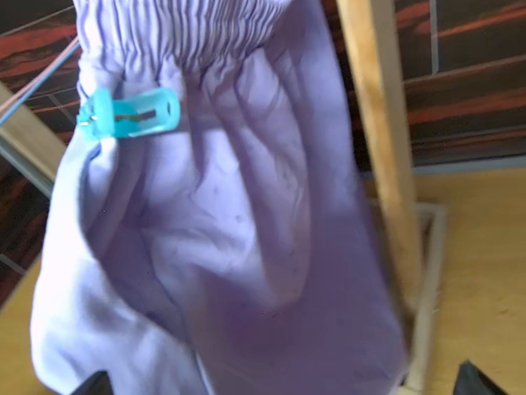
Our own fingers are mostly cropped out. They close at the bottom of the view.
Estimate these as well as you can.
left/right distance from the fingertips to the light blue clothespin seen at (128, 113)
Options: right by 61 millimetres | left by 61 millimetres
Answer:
left by 61 millimetres
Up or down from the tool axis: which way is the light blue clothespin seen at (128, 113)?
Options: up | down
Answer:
up
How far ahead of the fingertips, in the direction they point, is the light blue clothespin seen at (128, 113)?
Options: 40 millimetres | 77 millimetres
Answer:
77 millimetres
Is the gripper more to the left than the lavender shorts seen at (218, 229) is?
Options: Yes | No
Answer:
No
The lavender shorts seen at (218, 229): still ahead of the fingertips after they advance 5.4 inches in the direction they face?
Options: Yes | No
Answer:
No
